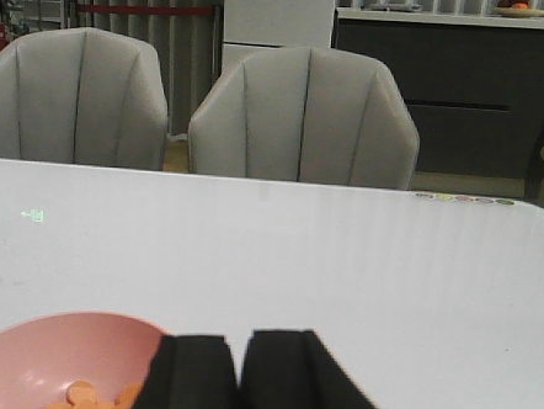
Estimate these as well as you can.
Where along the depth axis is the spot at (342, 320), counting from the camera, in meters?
It's 0.543 meters away.
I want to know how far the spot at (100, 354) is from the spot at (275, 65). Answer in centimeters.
They're about 103.0 centimeters apart.
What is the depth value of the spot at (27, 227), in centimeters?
Somewhere near 68.9 centimeters.
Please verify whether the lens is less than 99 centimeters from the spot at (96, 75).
No.
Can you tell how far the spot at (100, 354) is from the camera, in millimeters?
Looks like 412 millimeters.
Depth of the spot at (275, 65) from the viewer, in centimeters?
It's roughly 134.9 centimeters from the lens.
